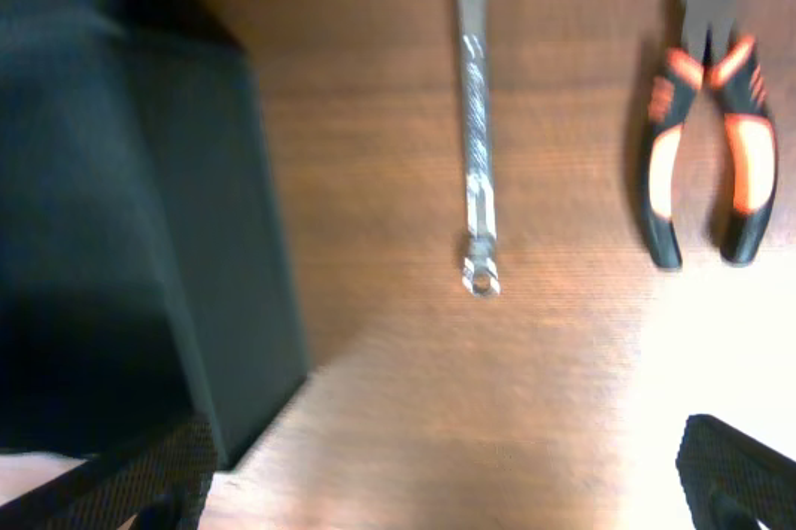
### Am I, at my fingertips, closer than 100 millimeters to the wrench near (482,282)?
no

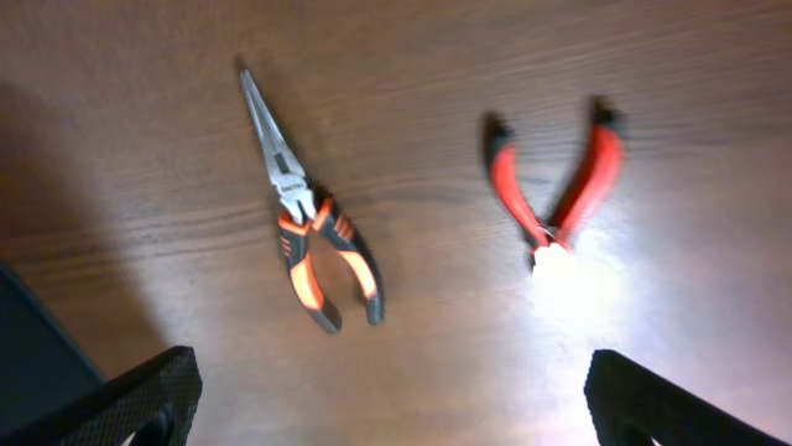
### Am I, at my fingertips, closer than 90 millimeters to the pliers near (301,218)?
no

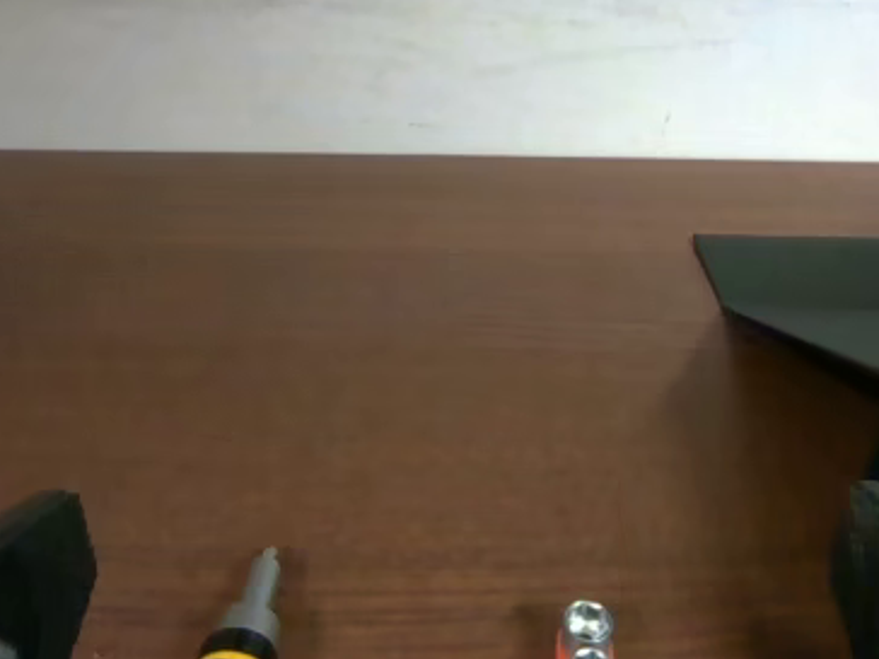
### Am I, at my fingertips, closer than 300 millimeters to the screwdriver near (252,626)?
yes

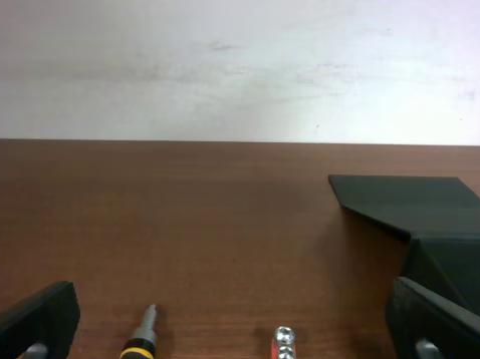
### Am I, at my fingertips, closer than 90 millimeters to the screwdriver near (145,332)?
no

